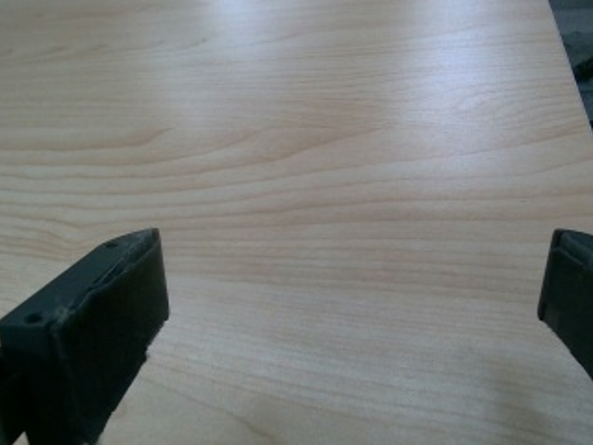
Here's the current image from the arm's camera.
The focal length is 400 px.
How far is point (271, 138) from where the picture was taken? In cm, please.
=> 19.6
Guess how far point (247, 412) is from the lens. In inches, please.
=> 4.6
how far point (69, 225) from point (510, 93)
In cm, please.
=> 21.1
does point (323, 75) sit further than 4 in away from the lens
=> Yes.
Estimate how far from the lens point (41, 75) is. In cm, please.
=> 29.0
